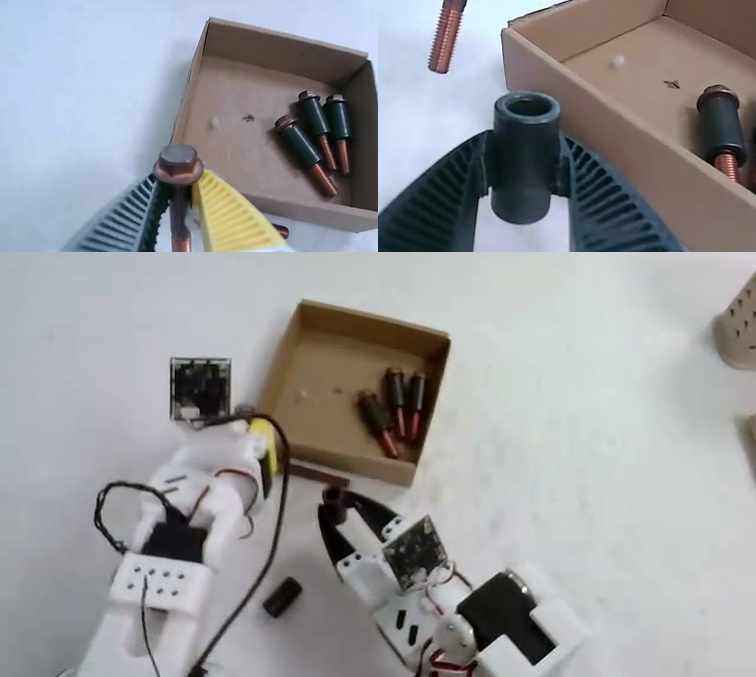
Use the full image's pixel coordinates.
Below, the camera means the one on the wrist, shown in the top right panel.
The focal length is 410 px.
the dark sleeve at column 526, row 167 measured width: 2.4 cm
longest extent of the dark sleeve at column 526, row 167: 4.0 cm
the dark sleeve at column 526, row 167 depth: 11.5 cm
